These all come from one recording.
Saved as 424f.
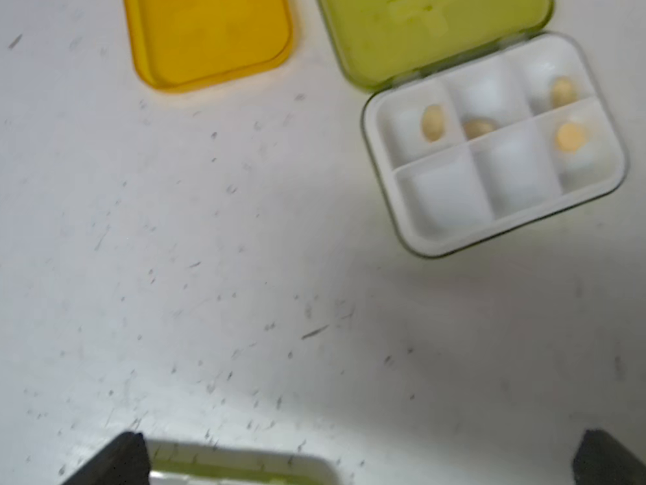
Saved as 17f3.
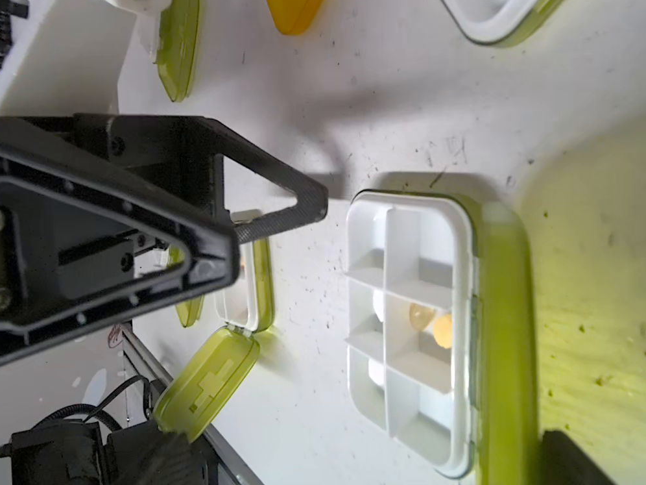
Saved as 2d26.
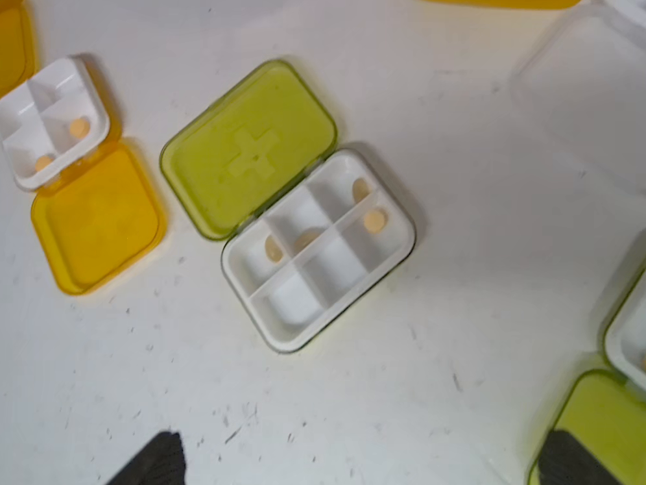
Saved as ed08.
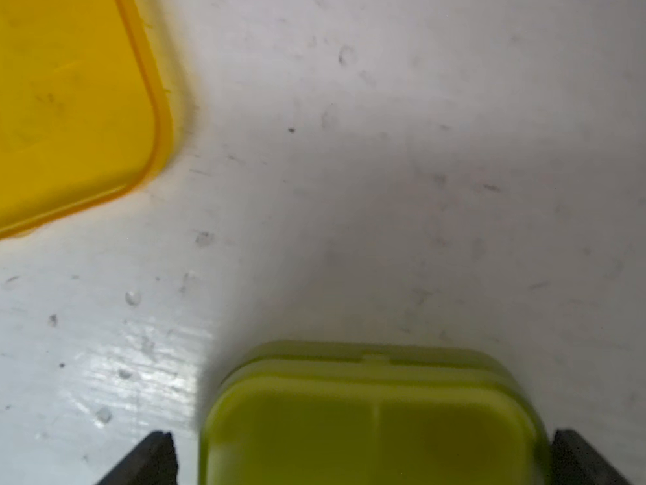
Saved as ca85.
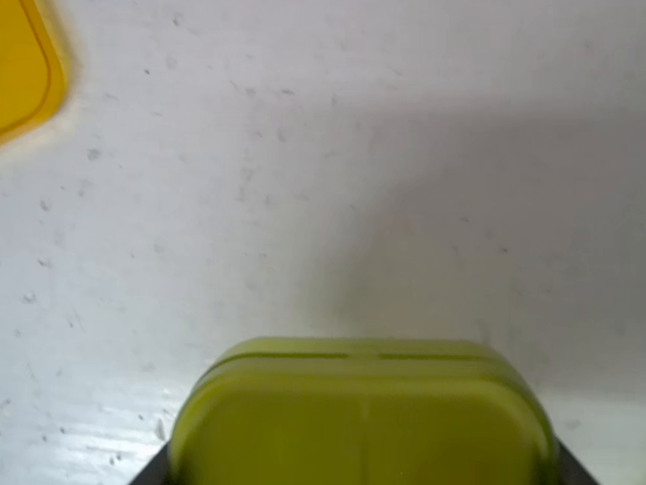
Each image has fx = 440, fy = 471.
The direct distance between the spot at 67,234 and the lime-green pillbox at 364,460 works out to 4.8in.
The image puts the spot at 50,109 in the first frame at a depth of 8.1in.
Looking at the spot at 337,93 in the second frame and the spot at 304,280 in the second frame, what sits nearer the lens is the spot at 337,93 in the second frame.
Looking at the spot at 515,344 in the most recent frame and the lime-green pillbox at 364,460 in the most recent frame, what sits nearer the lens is the lime-green pillbox at 364,460 in the most recent frame.
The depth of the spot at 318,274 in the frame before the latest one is 4.0in.
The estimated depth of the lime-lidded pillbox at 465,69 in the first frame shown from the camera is 7.1in.
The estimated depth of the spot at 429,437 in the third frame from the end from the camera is 8.8in.
